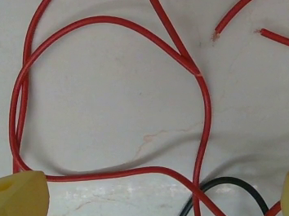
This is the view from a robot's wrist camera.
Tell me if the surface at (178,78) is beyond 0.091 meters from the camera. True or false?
true
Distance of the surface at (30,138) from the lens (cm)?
about 18.2 centimeters
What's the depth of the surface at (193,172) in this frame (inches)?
about 6.6 inches
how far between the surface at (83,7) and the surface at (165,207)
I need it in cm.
about 11.3 centimeters
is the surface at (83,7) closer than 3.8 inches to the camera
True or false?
false
